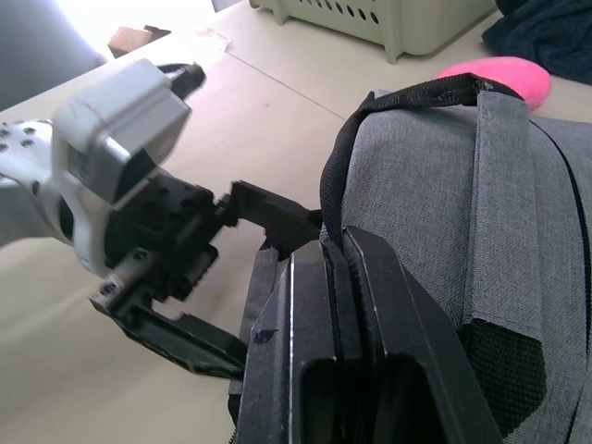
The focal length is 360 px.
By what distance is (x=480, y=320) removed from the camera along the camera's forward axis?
84mm

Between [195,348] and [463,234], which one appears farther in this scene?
[195,348]

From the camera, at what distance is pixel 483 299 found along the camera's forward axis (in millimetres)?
87

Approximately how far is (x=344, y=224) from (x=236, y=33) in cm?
54.2

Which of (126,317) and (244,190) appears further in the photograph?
(244,190)

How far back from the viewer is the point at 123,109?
12.4cm

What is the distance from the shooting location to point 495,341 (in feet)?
0.27

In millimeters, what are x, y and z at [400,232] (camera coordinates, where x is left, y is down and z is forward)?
(-32, 3, 111)

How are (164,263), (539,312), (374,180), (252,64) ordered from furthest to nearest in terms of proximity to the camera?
(252,64) → (164,263) → (374,180) → (539,312)

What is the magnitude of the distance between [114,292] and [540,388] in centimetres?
14.8

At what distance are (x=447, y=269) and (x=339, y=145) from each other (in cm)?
5.4

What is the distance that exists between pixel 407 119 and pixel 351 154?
30 mm

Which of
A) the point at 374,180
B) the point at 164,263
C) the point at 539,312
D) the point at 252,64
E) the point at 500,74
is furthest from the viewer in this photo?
the point at 252,64

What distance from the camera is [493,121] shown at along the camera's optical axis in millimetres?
126

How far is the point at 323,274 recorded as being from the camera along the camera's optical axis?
0.07 meters

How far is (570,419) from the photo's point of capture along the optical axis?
0.317ft

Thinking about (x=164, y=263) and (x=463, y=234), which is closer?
(x=463, y=234)

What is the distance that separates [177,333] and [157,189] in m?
0.07

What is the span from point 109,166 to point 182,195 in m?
0.06

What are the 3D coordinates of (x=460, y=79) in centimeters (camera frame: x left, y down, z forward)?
(-6.3, -5.4, 13.8)

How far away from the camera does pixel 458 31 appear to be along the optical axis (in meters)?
0.43

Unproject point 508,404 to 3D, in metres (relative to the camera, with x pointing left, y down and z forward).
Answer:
(-0.045, 0.039, 0.077)

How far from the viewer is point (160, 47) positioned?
56.4 cm
